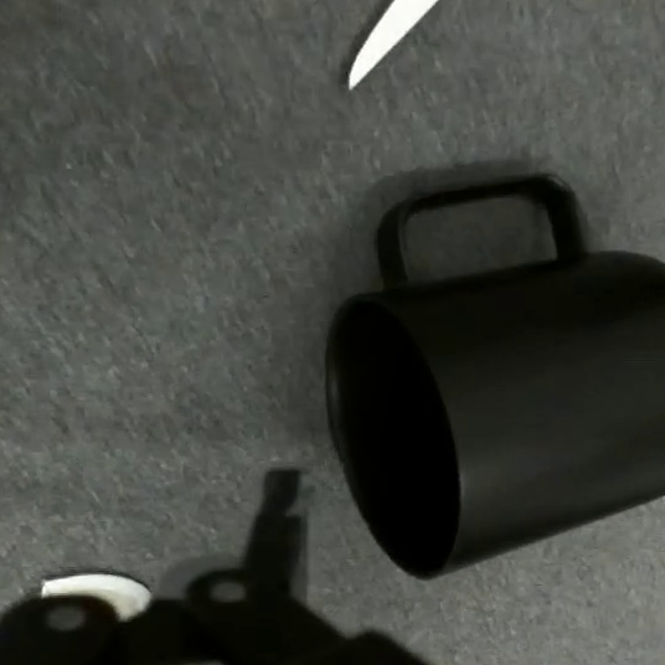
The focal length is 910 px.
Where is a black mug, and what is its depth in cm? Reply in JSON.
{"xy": [575, 387], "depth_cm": 23.8}
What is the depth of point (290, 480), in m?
0.149
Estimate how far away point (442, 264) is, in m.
0.295
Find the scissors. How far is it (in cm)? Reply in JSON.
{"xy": [410, 22], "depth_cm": 24.8}
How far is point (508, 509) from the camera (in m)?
0.236
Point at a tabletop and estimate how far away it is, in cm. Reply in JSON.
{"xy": [123, 268], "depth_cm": 24.8}
